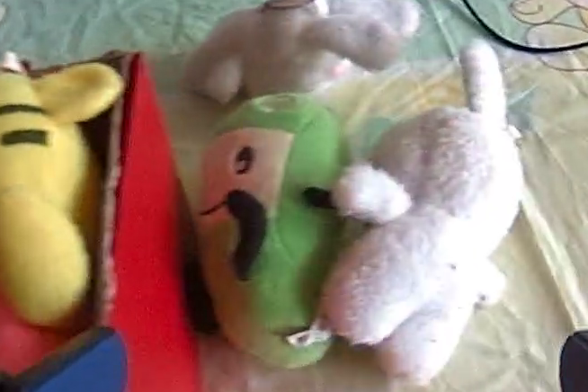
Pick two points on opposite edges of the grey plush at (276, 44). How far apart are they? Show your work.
Physical span ≈ 14.6 cm
Endpoints: (190, 57), (420, 23)
Span in the image = sqrt((420 - 190)^2 + (57 - 23)^2) = 232 px
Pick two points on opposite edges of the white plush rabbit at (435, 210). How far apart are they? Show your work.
Physical span ≈ 7.4 cm
Endpoints: (365, 156), (493, 255)
Span in the image = sqrt((493 - 365)^2 + (255 - 156)^2) = 162 px
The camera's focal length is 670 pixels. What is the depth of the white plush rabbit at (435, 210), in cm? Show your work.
Depth = focal length * physical span / span in the image = 670 * 7.4 / 162 = 30.6 cm
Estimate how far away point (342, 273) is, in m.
0.271
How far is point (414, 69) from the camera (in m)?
0.448
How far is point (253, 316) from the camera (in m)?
0.274
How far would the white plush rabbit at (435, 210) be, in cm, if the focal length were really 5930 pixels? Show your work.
Depth = focal length * physical span / span in the image = 5930 * 7.4 / 162 = 270.9 cm
